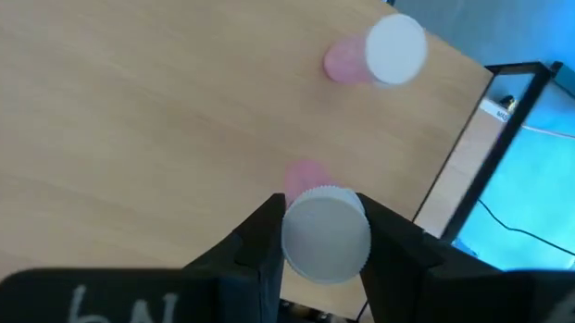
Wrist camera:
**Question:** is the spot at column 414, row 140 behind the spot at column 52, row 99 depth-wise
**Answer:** yes

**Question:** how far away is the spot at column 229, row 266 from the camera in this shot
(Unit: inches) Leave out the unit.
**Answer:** 2.4

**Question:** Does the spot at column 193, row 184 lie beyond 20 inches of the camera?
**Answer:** no

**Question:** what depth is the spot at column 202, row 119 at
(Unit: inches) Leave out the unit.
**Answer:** 6.6

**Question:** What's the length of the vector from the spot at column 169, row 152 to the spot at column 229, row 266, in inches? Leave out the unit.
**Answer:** 4.8

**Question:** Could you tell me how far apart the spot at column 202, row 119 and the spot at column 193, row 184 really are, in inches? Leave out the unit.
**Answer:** 1.5

